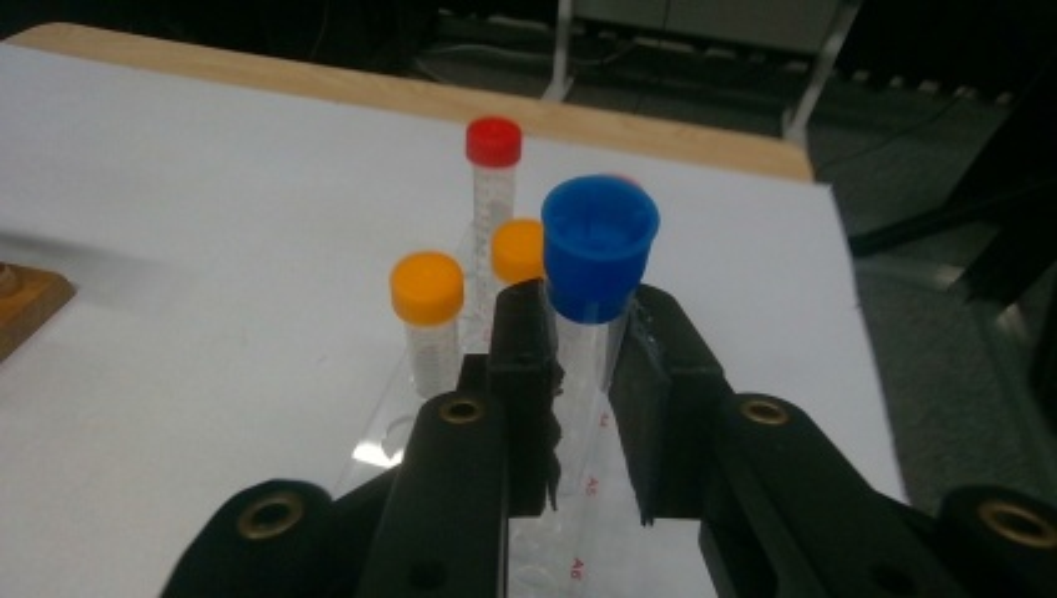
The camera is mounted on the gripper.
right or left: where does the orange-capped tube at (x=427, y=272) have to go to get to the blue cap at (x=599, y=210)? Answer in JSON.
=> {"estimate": "right"}
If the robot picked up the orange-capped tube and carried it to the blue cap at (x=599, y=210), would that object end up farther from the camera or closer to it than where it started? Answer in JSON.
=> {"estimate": "closer"}
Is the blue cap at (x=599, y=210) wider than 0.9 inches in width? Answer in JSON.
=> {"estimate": false}
